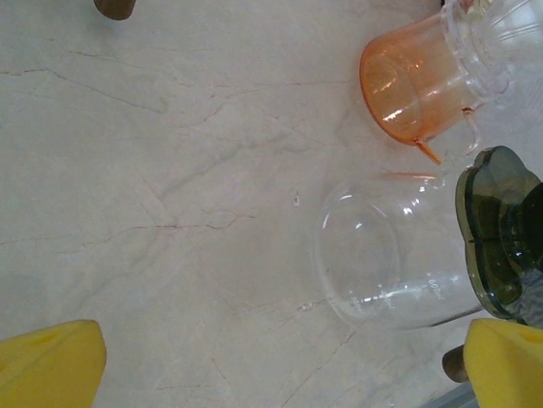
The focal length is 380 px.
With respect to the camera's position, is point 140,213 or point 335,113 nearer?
point 140,213

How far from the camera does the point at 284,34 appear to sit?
291mm

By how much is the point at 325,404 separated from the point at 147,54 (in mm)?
242

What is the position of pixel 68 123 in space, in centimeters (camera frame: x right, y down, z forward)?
(-10.3, -4.1, 19.3)

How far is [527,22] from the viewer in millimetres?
222

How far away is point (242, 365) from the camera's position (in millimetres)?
218

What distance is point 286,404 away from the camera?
22.7 centimetres

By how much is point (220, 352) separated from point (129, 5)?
0.628 feet

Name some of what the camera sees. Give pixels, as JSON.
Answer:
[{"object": "clear glass jug", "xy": [384, 264]}]

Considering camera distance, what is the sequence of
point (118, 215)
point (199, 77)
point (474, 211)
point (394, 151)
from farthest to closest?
point (394, 151) → point (199, 77) → point (118, 215) → point (474, 211)

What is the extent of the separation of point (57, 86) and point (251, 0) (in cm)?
15.7

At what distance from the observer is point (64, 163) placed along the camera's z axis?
0.19m

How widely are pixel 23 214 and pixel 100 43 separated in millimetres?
102

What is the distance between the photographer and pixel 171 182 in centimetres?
21.7

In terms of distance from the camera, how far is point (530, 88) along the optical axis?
1.822ft

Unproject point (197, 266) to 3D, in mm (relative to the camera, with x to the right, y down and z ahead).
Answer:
(-41, 35, 215)

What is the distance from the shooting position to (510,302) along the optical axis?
0.17 meters

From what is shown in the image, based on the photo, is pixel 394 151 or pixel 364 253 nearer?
pixel 364 253
